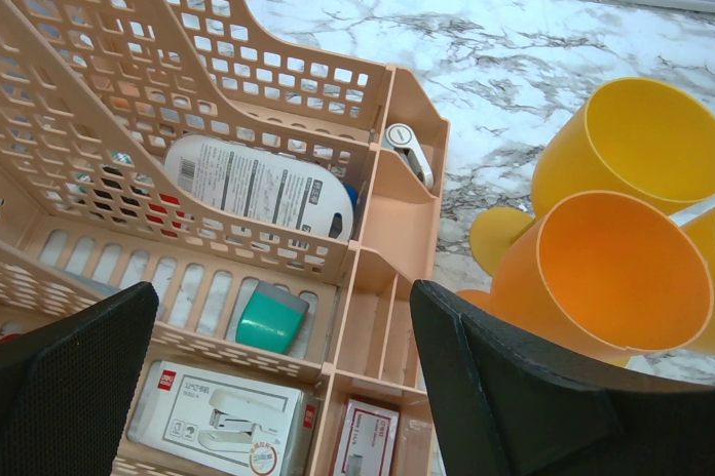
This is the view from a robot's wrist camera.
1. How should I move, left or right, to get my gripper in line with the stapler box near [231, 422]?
The answer is left.
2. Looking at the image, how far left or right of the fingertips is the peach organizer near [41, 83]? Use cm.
Probably 11.6cm to the left.
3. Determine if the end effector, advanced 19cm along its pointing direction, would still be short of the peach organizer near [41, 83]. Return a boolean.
false
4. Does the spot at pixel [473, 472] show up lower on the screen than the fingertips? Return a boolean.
True.
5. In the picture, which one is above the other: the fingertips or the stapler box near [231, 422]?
The fingertips appear above the stapler box near [231, 422] in the picture.
